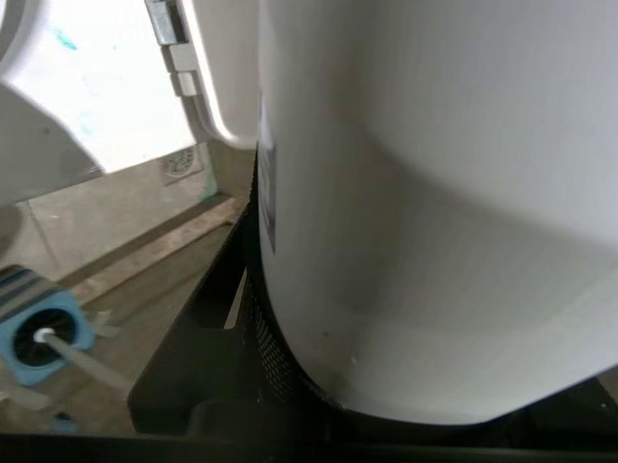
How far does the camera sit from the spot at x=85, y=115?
It's roughly 30.6 cm from the lens.
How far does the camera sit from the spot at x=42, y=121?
It's roughly 29.1 cm from the lens.
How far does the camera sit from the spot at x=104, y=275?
It's roughly 78.3 cm from the lens.
